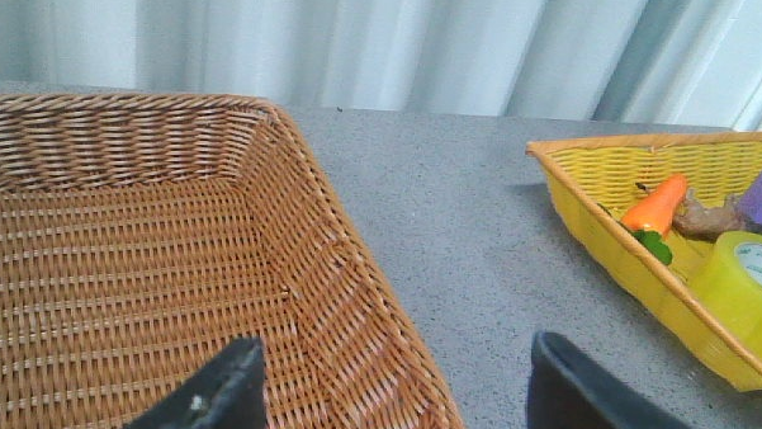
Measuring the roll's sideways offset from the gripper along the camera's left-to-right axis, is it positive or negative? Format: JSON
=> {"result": "positive"}
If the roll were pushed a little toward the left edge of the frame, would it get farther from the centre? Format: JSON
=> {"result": "no"}
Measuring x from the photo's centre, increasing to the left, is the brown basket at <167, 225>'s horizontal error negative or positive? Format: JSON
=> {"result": "positive"}
